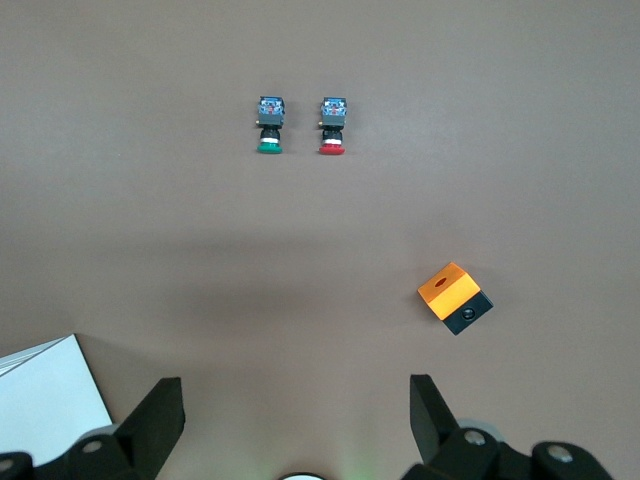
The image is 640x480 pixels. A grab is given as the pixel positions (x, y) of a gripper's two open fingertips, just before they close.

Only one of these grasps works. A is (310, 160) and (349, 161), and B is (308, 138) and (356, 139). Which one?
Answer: B

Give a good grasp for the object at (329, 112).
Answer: [[315, 127], [350, 128]]

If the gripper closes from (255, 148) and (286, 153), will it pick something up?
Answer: Yes

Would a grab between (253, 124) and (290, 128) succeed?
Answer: Yes

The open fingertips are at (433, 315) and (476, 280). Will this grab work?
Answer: Yes

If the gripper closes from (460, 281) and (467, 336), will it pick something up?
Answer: No

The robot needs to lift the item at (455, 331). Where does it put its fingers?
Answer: [[431, 317], [479, 280]]

